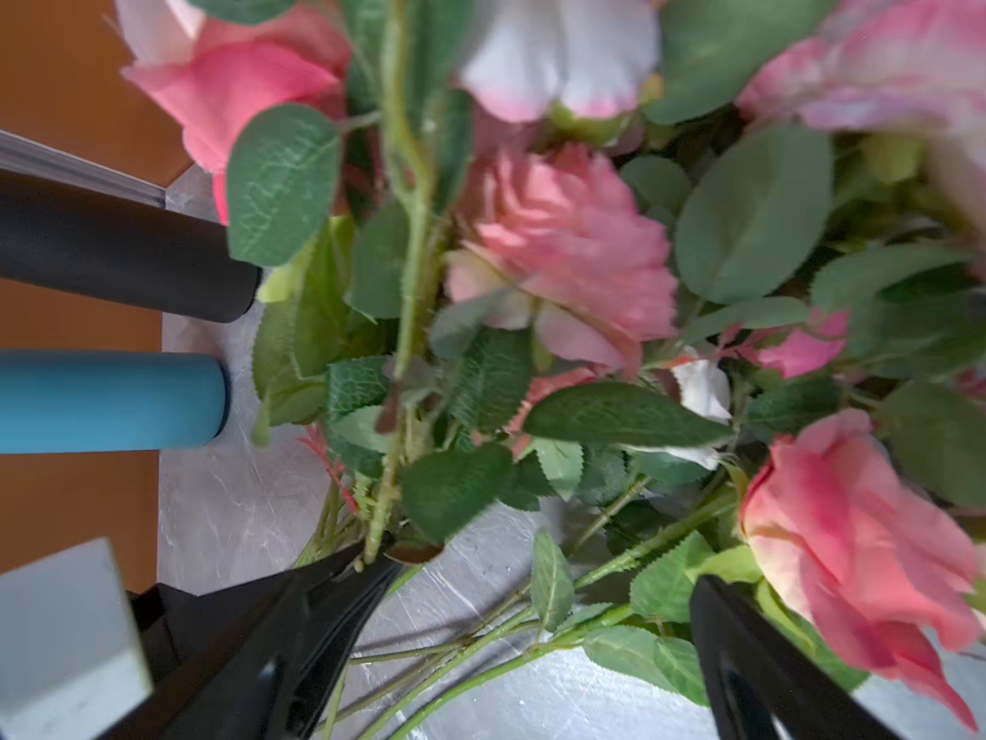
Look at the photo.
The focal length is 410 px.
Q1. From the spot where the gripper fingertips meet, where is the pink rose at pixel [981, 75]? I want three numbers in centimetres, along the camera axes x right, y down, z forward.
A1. (9.2, -10.1, -1.6)

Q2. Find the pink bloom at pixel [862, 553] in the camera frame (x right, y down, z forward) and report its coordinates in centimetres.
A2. (9.8, 4.8, 11.2)

